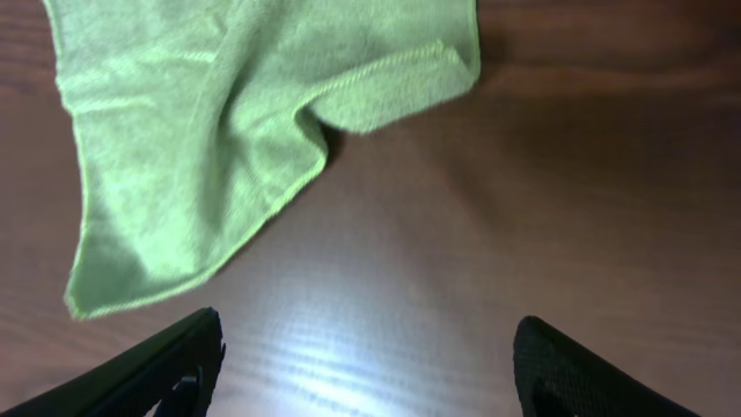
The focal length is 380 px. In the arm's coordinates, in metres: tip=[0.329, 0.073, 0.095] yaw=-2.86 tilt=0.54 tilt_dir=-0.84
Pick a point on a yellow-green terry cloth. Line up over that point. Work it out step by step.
Yellow-green terry cloth: pixel (199, 140)
Spot straight below the gripper: (419, 282)
Gap right in the picture ≈ -0.110 m
Gap up in the picture ≈ 0.073 m
Picture right, in the arm's axes = (cos(yaw), sin(yaw)) = (cos(-2.86), sin(-2.86)) = (-0.961, -0.278)
Picture up, in the arm's axes = (-sin(yaw), cos(yaw)) = (0.278, -0.961)
Move = gap right * picture right + gap up * picture up = -0.110 * (-0.961, -0.278) + 0.073 * (0.278, -0.961) = (0.126, -0.040) m
Goal = tip + move = (0.329, 0.073) + (0.126, -0.040) = (0.455, 0.033) m
Distance to move = sqrt(0.126^2 + (-0.040)^2) = 0.132 m
Lined up before the move (within 0.02 m)? 0.132 >= 0.02, so no
